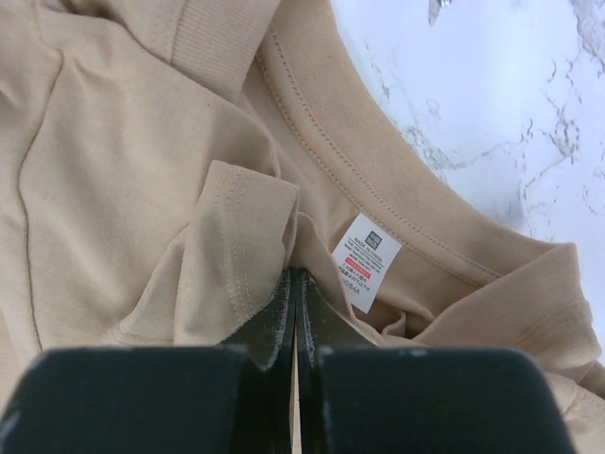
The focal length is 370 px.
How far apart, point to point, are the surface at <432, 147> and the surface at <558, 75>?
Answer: 5.7 centimeters
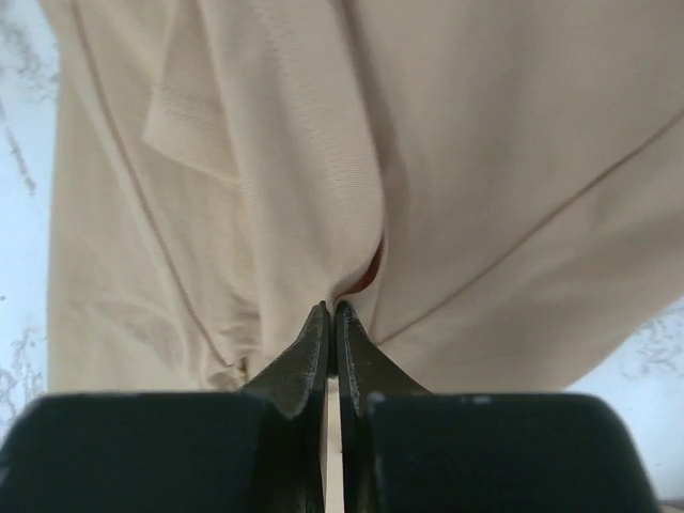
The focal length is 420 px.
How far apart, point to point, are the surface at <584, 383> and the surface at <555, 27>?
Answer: 13.0 centimeters
